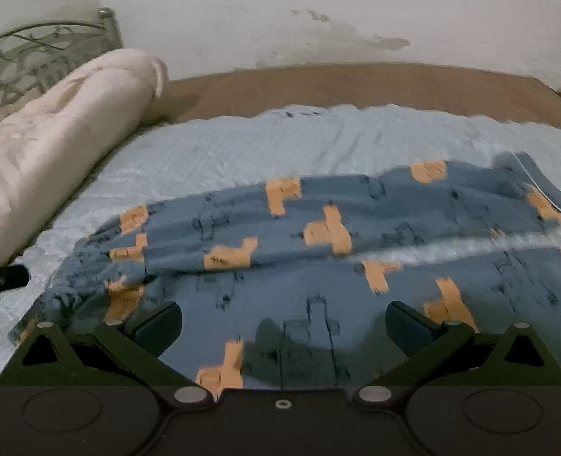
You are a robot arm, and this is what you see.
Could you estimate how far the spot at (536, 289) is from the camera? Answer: approx. 19.1 cm
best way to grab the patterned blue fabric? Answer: Pinch an edge and lift gently
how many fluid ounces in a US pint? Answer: 16 fluid ounces
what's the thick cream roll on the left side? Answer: A rolled-up comforter
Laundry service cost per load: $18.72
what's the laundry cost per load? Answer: The laundry service costs $18.72 per load.
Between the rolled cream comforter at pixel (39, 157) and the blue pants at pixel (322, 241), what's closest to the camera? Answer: the blue pants
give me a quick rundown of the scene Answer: A blue garment with an orange and dark printed pattern is spread across a bed with a pale, crinkled cover. A rolled cream comforter lies on the left near a metal bed frame, with a worn, peeling wall behind. Dark gripper parts show along the bottom edge.
